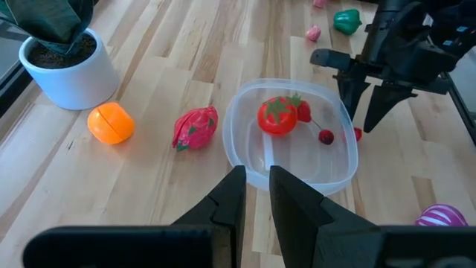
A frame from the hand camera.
How wide is the pink-red dragon fruit from the gripper's point of view, in cm? Round it. Just the number. -> 5
In terms of depth, which comes first from the camera: the strawberry seen at x=305, y=117 or the pink-red dragon fruit? -> pink-red dragon fruit
How wide is the orange ball, for grasping purposes, in cm? Round it. Just the number. -> 5
Quick one: is the tomato under 11 cm wide? Reply YES or NO. -> YES.
